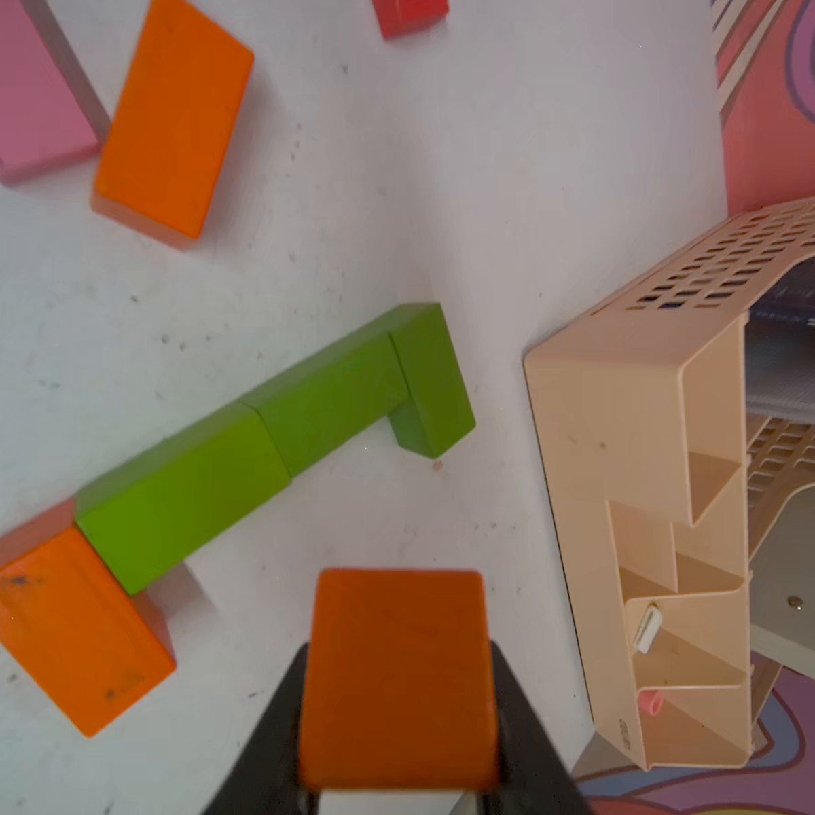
1. Is the green block located at (x=187, y=487) inside 0.053m of the manipulator's finger tips? Yes or no?
no
2. Is the skewed orange block located at (x=187, y=80) inside 0.29m of the manipulator's finger tips? Yes or no?
yes
